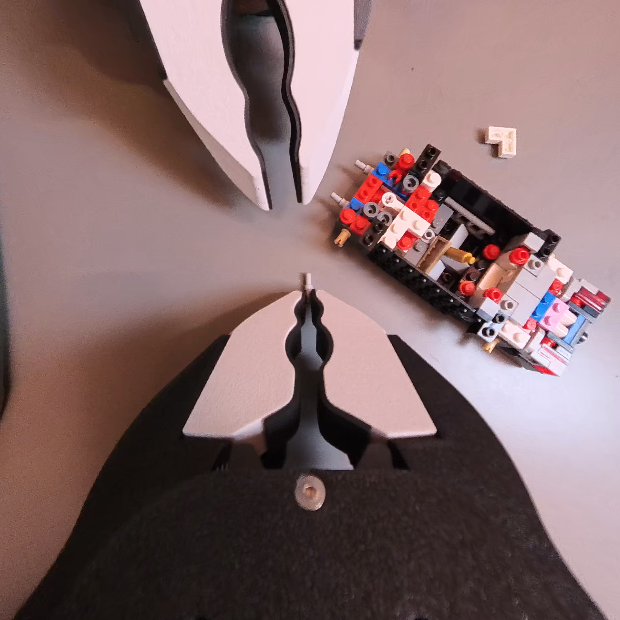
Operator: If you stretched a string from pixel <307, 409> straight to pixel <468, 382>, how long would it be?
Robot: 9.2cm.
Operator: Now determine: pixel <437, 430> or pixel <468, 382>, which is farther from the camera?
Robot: Pixel <468, 382>.
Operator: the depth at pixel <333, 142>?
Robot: 10.9cm.
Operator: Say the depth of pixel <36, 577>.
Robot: 13.3cm.
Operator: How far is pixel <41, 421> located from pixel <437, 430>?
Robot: 19.1cm.
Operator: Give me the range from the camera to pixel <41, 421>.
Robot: 13.8cm.
